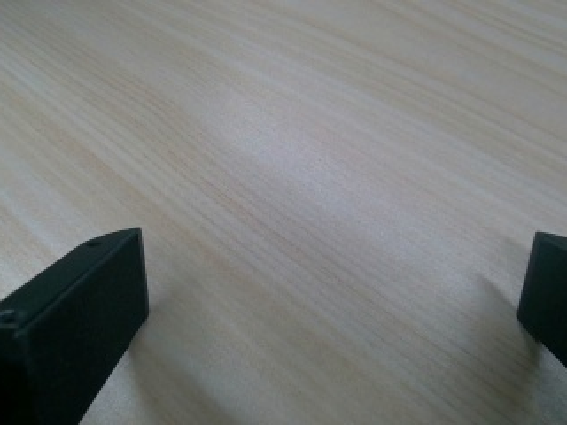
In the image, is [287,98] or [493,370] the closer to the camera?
[493,370]

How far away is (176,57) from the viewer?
139 millimetres

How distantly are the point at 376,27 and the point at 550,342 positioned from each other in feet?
0.39

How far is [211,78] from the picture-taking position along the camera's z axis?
0.13 metres

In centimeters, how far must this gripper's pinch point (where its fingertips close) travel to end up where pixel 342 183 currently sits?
1.6

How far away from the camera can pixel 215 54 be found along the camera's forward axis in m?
0.14

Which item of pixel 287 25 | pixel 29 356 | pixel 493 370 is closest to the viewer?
pixel 29 356

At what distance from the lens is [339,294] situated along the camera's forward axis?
98 millimetres

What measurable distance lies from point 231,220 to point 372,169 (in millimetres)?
45

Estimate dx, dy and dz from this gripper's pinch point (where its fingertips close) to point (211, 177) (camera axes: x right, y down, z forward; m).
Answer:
(-0.033, -0.017, 0.003)

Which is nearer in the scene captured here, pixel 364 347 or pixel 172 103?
pixel 364 347

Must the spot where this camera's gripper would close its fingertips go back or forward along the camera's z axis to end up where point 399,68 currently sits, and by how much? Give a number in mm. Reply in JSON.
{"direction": "forward", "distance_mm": 22}

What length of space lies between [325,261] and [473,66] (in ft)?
0.30

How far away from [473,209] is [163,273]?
0.286ft

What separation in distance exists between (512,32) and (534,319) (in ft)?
0.36

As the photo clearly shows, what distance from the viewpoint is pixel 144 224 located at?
10.9 centimetres

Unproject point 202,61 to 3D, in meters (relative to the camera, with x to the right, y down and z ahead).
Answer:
(-0.029, -0.054, 0.138)

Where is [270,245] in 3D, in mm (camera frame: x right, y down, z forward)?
(-4, 9, 104)

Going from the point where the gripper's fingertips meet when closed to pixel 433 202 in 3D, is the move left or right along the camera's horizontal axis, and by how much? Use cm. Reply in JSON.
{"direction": "right", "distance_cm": 3.1}

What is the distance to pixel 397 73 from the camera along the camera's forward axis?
133 mm

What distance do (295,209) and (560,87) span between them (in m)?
0.10

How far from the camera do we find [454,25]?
14.3 centimetres

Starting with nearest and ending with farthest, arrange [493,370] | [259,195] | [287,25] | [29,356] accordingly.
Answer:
1. [29,356]
2. [493,370]
3. [259,195]
4. [287,25]

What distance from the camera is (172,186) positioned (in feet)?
0.37

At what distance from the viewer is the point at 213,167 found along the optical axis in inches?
4.59

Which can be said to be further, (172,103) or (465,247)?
(172,103)

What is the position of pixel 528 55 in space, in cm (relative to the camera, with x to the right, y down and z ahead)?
(8.8, -5.7, 13.5)
